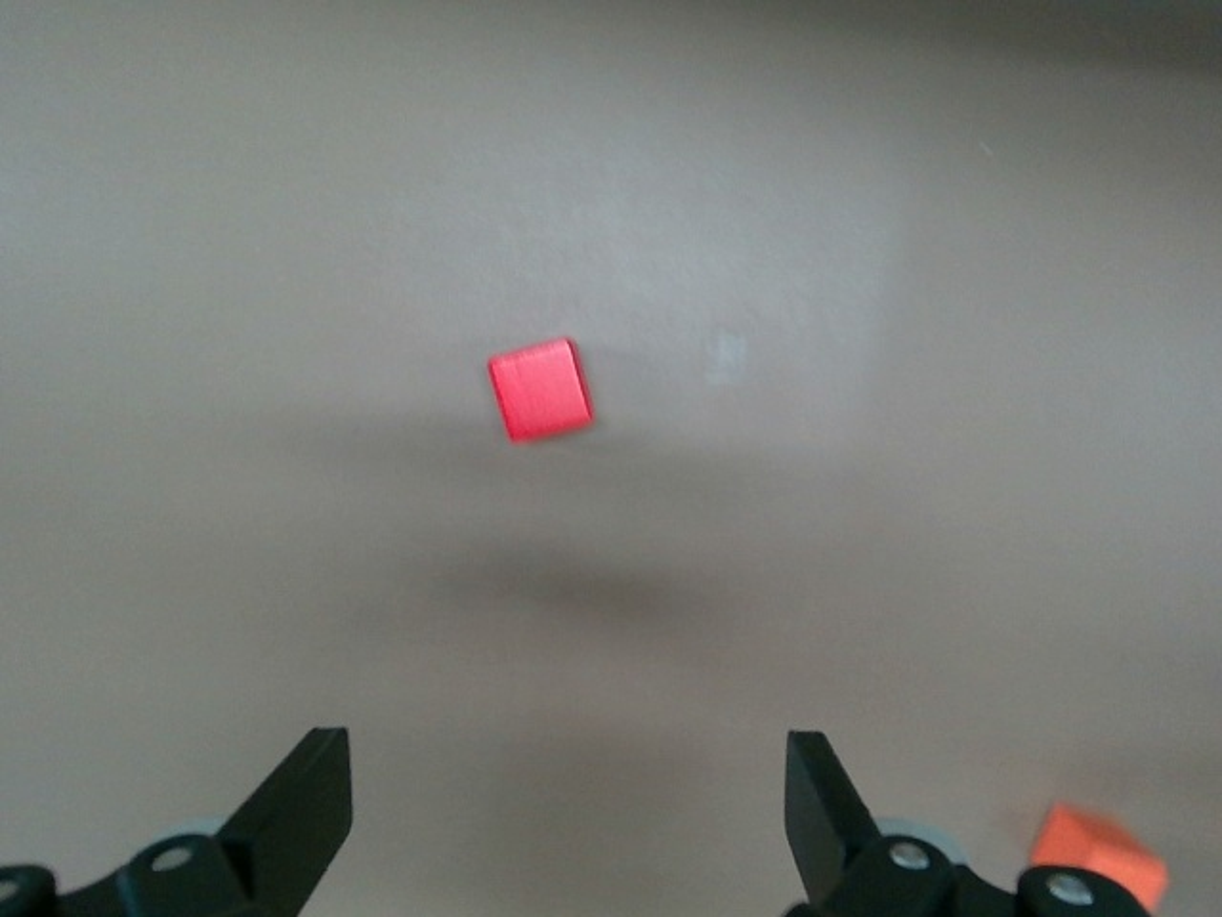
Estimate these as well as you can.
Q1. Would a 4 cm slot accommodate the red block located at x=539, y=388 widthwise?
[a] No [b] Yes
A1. [a]

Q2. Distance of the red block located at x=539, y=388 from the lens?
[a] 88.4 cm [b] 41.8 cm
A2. [b]

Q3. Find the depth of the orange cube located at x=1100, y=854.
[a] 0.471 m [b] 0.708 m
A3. [a]

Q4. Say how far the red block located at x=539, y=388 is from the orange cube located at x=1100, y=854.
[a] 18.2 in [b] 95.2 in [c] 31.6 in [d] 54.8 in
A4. [a]

